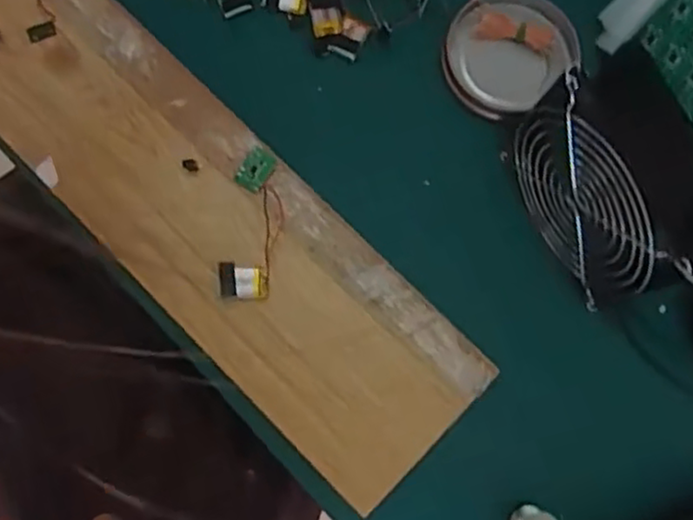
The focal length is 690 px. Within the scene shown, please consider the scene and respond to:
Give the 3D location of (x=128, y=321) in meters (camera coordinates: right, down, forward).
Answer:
(-0.134, 0.037, 0.417)

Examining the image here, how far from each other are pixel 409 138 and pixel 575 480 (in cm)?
23.2

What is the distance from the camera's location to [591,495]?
1.360ft

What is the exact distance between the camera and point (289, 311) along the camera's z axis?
0.429m

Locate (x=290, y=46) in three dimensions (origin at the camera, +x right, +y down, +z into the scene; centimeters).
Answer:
(-3.9, -14.7, 47.0)

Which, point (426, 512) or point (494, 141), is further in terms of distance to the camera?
point (494, 141)

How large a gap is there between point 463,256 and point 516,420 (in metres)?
0.106

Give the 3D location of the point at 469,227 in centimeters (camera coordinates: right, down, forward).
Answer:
(7.9, -2.2, 45.4)

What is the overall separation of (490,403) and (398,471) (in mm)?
72

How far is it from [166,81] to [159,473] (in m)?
0.253

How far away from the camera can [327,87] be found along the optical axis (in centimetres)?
46.9

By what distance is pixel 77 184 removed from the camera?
1.436 ft

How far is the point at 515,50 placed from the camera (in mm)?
481

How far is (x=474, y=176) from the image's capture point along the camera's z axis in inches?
17.94

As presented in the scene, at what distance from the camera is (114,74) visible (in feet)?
1.470

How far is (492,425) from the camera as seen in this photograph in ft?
1.422

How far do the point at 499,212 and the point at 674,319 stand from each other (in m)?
0.127

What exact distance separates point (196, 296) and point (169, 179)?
7.8 centimetres

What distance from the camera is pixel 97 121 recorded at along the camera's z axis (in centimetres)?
44.4

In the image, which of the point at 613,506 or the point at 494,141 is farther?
the point at 494,141
